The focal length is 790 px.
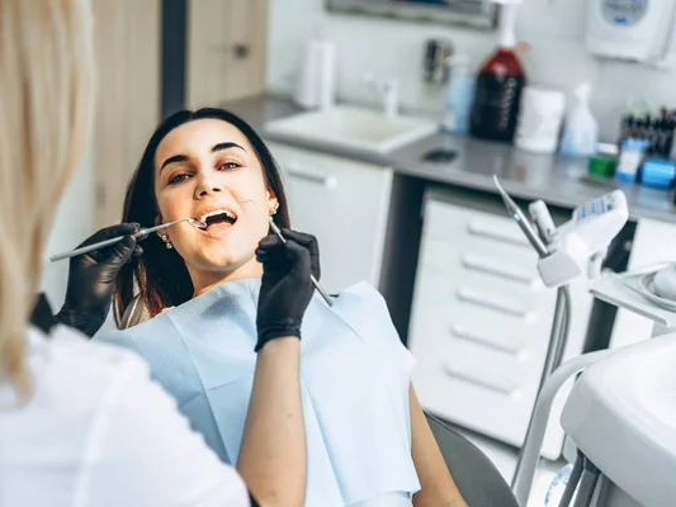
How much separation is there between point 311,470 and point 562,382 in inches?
16.4

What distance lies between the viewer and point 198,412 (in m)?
1.09

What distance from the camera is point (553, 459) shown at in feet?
7.01

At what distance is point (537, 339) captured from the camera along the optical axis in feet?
7.45

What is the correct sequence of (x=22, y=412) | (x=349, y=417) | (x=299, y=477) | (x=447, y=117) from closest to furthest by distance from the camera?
1. (x=22, y=412)
2. (x=299, y=477)
3. (x=349, y=417)
4. (x=447, y=117)

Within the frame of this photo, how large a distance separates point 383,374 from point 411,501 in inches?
7.8

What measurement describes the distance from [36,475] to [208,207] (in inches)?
24.0

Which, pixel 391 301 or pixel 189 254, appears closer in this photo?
pixel 189 254

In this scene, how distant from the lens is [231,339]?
1.18 meters

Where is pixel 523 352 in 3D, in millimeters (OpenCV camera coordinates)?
(534, 287, 2297)

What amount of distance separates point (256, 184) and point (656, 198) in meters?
1.33

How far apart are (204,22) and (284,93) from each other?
1.34 ft

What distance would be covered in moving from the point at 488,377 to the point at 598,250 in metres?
1.06

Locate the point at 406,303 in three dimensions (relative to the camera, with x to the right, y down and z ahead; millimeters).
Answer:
(223, 163, 2588)

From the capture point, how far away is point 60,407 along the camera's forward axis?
2.26 ft

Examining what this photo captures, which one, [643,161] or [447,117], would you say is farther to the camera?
[447,117]

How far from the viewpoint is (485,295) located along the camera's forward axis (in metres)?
2.30

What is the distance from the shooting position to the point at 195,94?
10.3ft

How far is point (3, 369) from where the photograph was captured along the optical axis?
682 millimetres

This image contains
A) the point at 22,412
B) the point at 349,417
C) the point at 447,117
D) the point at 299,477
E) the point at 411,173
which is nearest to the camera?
the point at 22,412

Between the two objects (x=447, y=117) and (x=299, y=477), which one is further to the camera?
(x=447, y=117)

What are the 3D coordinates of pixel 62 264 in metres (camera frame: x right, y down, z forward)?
(-0.82, 0.03, 2.34)

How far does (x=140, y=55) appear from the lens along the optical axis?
3.09 metres
